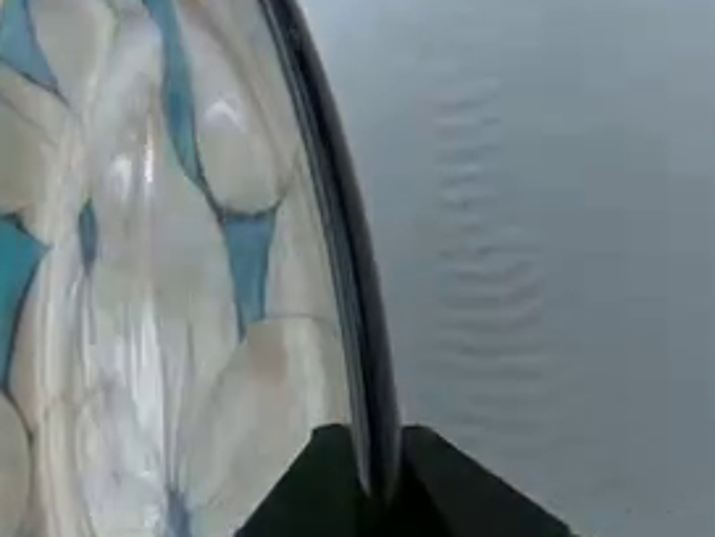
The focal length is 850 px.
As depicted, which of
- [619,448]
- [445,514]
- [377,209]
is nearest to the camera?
[445,514]

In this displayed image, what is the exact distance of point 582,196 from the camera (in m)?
0.180

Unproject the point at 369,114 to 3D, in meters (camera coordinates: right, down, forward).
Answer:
(0.003, -0.039, 0.222)

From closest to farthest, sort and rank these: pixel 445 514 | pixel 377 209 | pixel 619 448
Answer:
pixel 445 514, pixel 619 448, pixel 377 209

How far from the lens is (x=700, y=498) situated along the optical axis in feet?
0.538

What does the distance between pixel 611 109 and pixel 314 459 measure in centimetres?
11.1

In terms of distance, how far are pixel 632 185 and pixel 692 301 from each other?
2.5 centimetres

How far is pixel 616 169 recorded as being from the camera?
17.4cm

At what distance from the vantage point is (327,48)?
0.233m

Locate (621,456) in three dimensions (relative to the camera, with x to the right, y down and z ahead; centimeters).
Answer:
(5.4, 3.9, 17.6)

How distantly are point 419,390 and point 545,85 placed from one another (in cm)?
7.9

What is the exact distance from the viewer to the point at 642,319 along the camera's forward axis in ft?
0.566

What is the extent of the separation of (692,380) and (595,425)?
0.076 feet

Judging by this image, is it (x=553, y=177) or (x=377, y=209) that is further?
(x=377, y=209)

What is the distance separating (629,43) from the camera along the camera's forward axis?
17.1 cm

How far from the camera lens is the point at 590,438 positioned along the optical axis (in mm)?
180

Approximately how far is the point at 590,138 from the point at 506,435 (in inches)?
2.68

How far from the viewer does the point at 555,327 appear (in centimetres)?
18.6

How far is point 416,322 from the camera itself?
21.5 cm

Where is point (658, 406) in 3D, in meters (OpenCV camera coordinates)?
(0.059, 0.027, 0.170)

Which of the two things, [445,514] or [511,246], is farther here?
[511,246]

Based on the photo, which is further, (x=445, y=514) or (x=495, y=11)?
(x=495, y=11)

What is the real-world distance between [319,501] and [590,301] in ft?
0.370
